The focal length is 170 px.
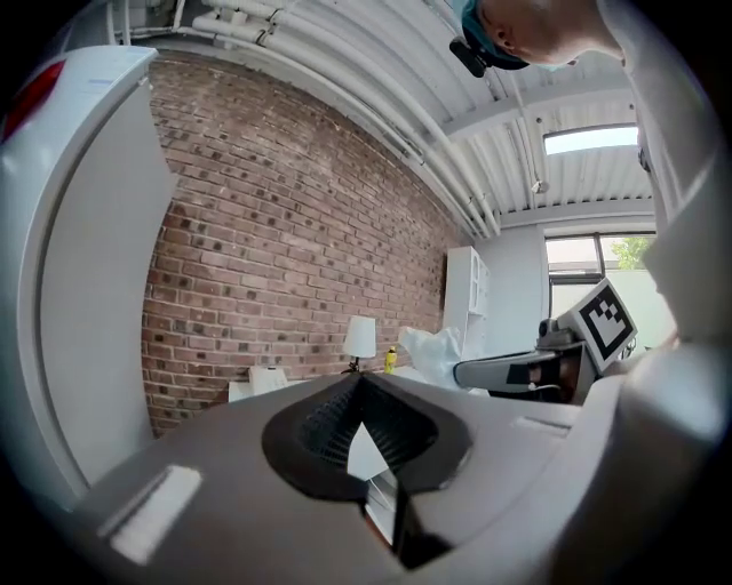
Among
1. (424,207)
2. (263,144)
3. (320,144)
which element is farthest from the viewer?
(424,207)

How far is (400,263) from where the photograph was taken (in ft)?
4.53

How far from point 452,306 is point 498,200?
7.279 feet

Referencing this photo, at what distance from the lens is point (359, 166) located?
42.99 inches

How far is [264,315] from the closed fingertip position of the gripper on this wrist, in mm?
784

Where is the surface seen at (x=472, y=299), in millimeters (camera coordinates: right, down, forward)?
(1171, 85, 1727)

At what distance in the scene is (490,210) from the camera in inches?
80.11

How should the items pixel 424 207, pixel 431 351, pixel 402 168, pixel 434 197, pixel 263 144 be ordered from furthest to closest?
pixel 434 197 > pixel 424 207 > pixel 402 168 > pixel 263 144 > pixel 431 351

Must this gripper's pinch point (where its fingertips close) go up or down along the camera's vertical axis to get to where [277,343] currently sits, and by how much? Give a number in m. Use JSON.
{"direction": "down", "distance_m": 0.195}

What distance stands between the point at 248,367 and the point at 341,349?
51.7cm

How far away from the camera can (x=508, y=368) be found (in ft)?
0.40

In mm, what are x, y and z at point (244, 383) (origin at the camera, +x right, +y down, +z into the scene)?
(-554, 416, 638)

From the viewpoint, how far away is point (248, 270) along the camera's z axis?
2.236 ft

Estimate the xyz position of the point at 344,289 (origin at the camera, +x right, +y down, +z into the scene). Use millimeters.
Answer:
(-127, -15, 1023)

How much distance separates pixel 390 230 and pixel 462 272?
39.29 inches

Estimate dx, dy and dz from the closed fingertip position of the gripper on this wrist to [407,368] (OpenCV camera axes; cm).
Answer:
(33.4, 57.9, 123.1)

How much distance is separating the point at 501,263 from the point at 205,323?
3799 millimetres

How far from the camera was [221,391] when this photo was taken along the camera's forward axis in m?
0.58

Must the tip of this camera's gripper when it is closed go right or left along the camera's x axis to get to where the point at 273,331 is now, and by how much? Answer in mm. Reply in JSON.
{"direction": "left", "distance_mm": 446}

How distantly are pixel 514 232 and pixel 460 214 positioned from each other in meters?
1.39

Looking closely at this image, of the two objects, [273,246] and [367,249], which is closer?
[273,246]

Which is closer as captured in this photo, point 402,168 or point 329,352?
point 329,352

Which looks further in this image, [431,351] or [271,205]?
[271,205]

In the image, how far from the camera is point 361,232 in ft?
3.64

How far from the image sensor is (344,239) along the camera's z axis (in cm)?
102.0

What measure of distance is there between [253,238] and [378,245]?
2.615ft

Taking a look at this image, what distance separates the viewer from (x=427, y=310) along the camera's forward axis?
1.68m
